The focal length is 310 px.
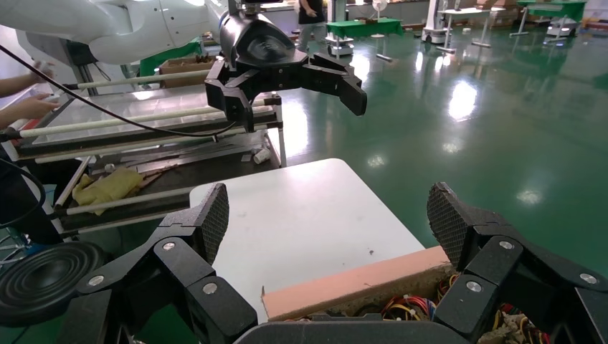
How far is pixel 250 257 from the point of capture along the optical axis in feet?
2.698

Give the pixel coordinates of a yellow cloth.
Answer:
[107, 188]

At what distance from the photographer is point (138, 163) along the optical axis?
1.882 meters

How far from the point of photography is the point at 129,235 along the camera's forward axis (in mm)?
1938

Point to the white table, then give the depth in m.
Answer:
(309,215), 0.954 m

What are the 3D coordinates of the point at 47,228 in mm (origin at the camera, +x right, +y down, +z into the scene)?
(-1148, 238, 1374)

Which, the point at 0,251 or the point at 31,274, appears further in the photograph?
the point at 0,251

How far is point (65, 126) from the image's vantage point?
118.7 centimetres

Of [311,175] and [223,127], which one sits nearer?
[311,175]

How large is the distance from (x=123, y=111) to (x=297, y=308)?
1398mm

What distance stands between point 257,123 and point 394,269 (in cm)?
108.9

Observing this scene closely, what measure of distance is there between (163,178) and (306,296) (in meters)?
1.534

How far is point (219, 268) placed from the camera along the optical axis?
2.610 ft

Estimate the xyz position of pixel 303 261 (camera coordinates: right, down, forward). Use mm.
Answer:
(-7, 221, 801)

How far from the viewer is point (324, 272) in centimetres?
76.6

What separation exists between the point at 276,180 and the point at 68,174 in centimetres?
128.8

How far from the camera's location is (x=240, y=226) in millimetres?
932

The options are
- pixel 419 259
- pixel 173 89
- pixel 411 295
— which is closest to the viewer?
pixel 411 295

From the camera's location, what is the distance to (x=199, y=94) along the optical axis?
5.254 feet
